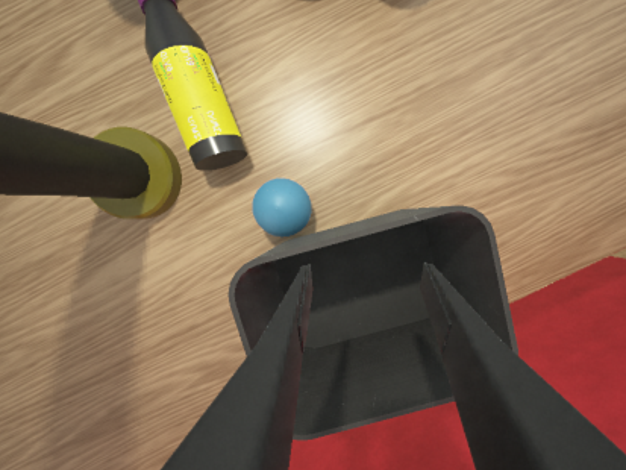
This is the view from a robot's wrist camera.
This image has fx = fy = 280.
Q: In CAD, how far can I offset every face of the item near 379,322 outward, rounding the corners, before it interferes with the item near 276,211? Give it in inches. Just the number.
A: 0.2
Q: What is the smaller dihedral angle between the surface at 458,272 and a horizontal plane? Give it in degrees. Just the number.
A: 90
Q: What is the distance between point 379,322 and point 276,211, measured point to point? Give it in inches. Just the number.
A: 6.6
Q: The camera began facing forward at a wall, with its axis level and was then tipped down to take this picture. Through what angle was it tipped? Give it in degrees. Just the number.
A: 84
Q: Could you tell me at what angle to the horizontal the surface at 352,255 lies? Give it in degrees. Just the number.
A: 0
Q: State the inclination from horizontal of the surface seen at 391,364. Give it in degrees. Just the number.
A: 90
